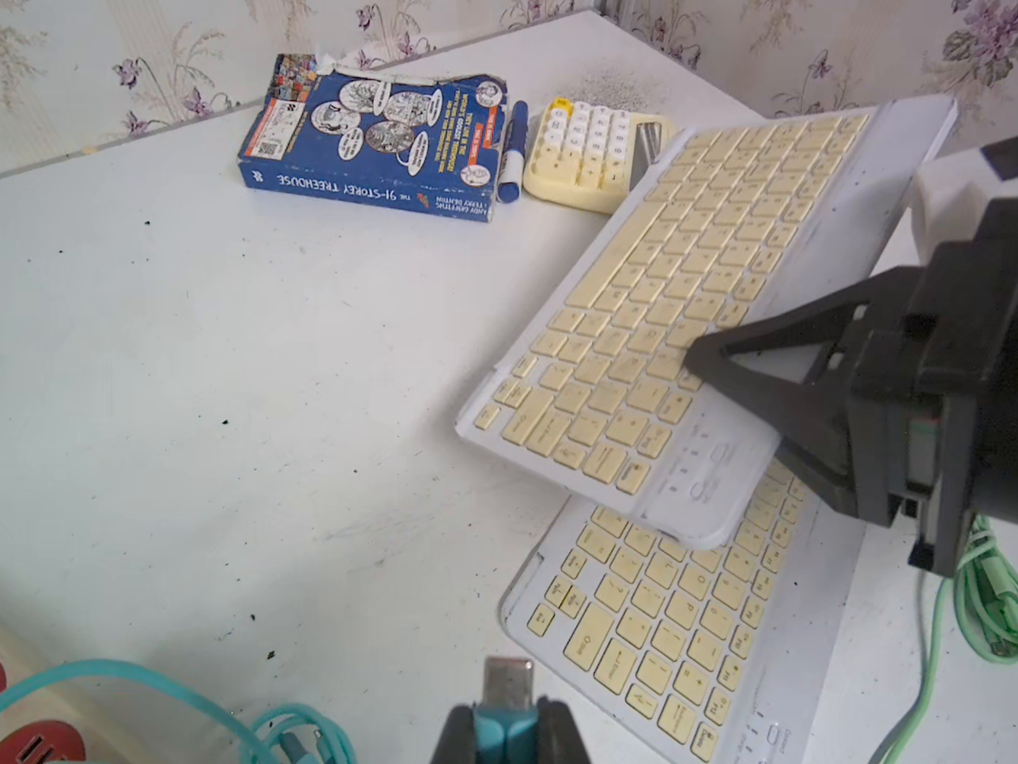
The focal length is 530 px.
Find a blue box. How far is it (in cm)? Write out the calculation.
Location: (371, 138)
Edge pixels: (258, 115), (502, 151)
Apparent size = √((502 - 258)² + (151 - 115)²) = 247 px
Physical size ≈ 19.7 cm
Distance from the camera = focal length · physical size / apparent size = 530 · 19.7 / 247 = 42.3 cm
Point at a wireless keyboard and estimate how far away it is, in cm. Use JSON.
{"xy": [755, 221], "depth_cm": 27.1}
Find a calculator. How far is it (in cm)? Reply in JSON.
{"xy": [597, 148], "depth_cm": 45.0}
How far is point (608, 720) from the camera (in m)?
0.248
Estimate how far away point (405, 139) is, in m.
0.429
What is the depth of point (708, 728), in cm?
24.8
